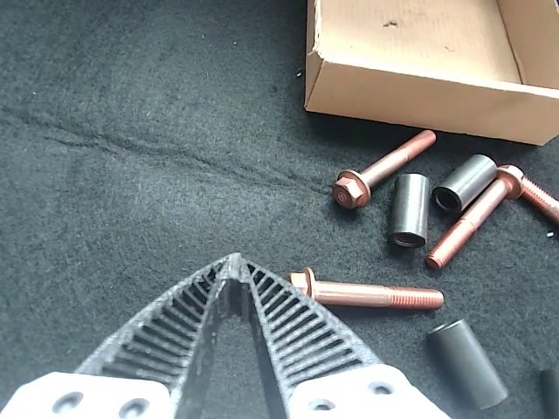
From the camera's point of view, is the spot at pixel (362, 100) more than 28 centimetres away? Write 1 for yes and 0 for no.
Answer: 0
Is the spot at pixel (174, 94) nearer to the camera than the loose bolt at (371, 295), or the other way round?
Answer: loose bolt at (371, 295)
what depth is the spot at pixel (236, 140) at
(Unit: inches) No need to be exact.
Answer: 8
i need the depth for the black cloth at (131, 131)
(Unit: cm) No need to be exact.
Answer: 19
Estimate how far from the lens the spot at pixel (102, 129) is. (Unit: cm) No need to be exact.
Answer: 19
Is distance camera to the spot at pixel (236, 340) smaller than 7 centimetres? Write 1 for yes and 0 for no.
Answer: 0
